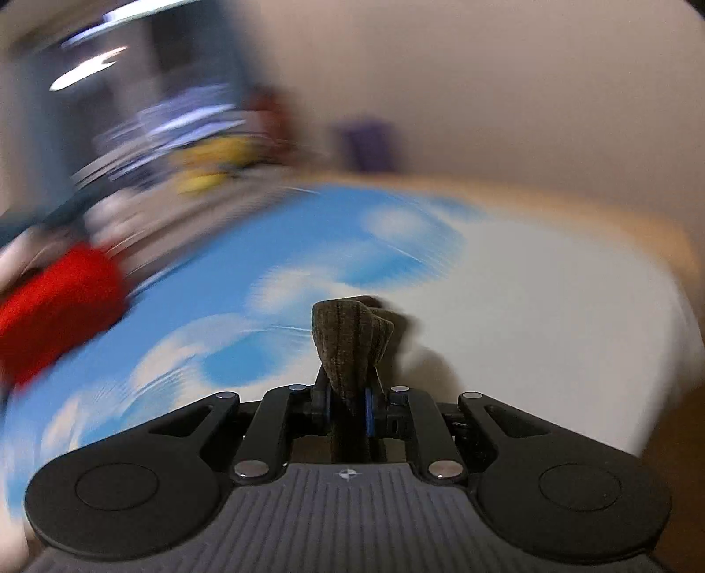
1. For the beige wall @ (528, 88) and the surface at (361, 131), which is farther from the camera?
surface at (361, 131)
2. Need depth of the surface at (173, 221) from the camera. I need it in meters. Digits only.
1.248
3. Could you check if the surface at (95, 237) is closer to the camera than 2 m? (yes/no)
yes
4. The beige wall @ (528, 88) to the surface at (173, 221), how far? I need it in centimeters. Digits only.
142.7
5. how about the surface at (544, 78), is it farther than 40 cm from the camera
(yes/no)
yes
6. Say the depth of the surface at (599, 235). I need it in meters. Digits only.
0.424
